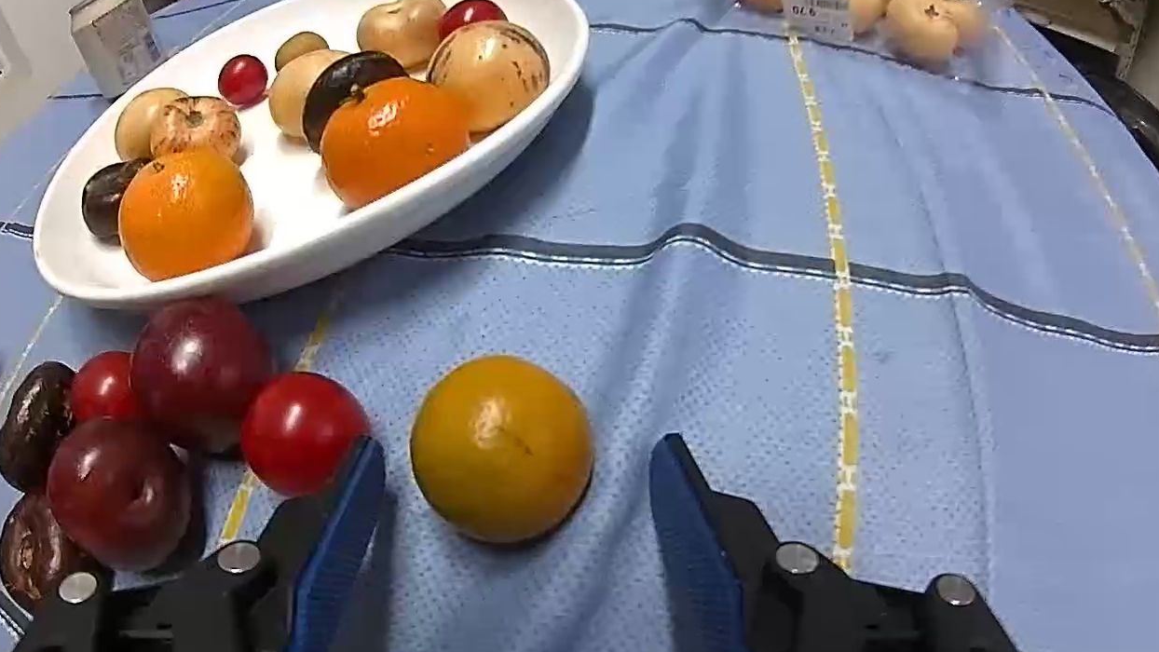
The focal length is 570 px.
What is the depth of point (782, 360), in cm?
13.7
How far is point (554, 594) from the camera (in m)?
0.110
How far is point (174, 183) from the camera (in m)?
0.152
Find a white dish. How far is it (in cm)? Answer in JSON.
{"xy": [300, 251], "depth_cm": 13.7}
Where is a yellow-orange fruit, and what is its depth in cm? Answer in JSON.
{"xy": [502, 449], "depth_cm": 10.1}
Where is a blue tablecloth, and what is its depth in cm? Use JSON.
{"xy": [943, 363], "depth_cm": 12.6}
